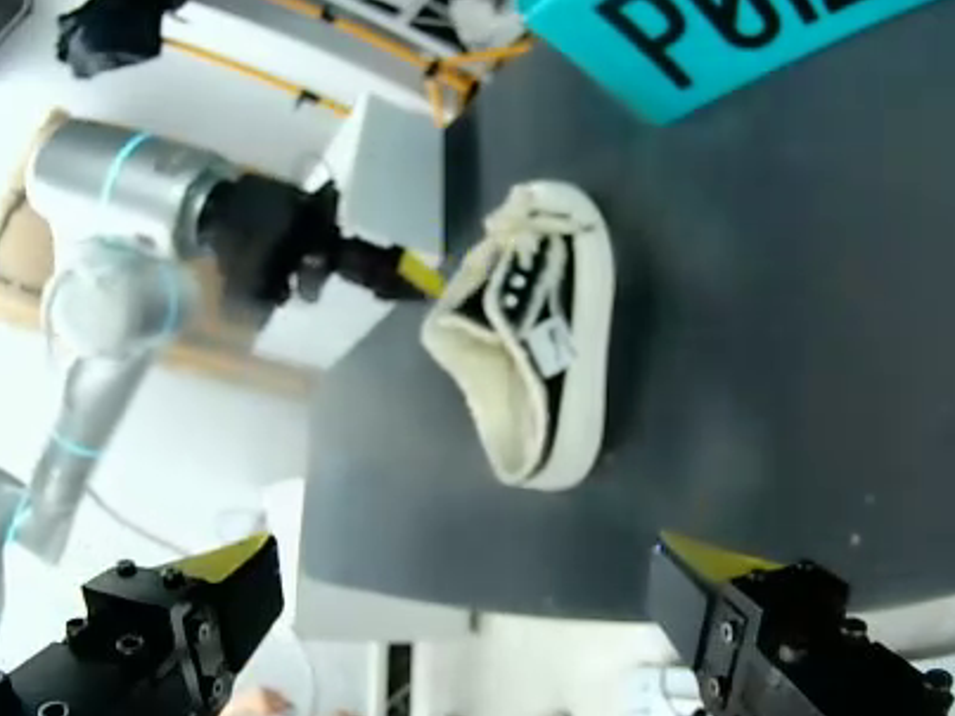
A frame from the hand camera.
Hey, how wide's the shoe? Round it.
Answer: Around 6in.
